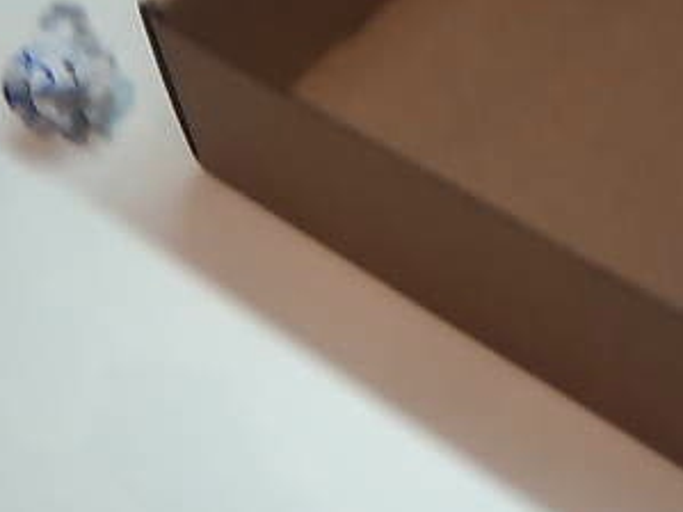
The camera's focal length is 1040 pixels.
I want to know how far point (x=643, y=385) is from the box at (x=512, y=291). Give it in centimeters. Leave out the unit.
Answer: 3.4
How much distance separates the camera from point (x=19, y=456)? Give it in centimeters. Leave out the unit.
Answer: 26.3
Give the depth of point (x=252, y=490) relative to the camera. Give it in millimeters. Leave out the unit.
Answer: 249
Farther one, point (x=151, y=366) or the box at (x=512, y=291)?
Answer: point (x=151, y=366)
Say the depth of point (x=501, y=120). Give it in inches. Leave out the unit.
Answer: 12.1
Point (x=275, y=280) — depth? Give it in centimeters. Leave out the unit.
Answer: 28.5
